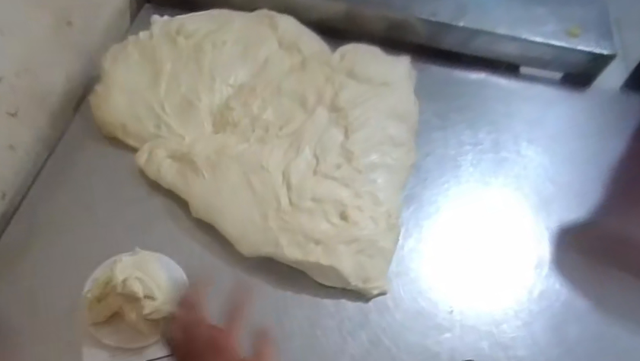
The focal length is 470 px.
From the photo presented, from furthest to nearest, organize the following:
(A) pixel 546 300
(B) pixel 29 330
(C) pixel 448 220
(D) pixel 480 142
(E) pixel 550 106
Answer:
(E) pixel 550 106
(D) pixel 480 142
(C) pixel 448 220
(A) pixel 546 300
(B) pixel 29 330

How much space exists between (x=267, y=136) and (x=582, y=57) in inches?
24.68

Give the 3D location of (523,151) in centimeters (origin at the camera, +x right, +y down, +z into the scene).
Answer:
(36.5, -5.0, 90.7)

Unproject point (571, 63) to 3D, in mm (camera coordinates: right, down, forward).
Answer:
(466, -216, 964)

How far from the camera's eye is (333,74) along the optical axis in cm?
82.3

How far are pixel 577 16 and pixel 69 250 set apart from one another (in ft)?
3.323

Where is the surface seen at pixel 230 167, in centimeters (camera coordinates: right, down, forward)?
(-13.7, -1.8, 70.0)

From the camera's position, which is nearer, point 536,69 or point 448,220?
point 448,220

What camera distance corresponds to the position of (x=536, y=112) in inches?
38.40

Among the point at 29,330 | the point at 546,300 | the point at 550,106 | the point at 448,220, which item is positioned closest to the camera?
the point at 29,330

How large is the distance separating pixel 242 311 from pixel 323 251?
182mm

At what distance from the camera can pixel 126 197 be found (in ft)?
2.391

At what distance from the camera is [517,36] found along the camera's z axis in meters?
0.948

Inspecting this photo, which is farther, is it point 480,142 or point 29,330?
point 480,142

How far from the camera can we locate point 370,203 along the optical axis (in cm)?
70.9

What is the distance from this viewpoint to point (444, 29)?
0.981 meters

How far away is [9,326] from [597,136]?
104.0cm

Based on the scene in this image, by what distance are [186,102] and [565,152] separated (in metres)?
0.682

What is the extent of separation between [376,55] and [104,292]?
24.68 inches

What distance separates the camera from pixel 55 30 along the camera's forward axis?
75.1 centimetres

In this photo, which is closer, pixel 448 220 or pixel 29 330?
pixel 29 330

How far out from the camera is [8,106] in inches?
26.22

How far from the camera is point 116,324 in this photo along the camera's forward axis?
56.1 cm
